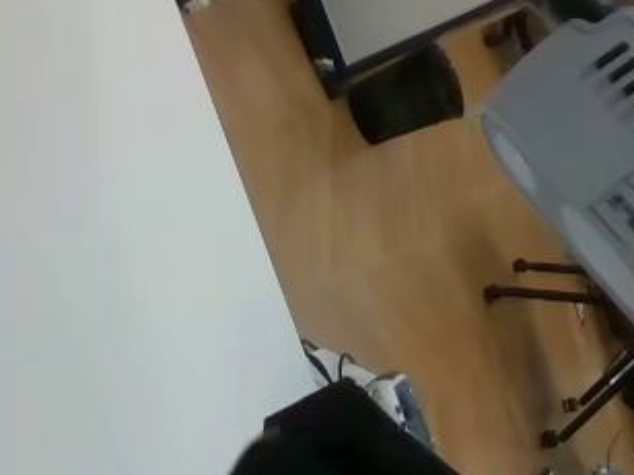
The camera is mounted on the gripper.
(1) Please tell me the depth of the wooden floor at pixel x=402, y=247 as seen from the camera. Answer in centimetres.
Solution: The camera is 341.6 cm from the wooden floor at pixel x=402, y=247.
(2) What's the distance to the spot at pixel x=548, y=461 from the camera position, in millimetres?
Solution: Maybe 3993 mm.
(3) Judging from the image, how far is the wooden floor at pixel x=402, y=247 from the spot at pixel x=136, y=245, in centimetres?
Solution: I get 275.5 cm.
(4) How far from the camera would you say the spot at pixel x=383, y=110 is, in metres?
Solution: 3.474 m, roughly.
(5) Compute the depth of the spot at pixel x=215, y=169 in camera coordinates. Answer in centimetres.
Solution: Roughly 81.2 cm.
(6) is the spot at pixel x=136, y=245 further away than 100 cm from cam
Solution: Nope.
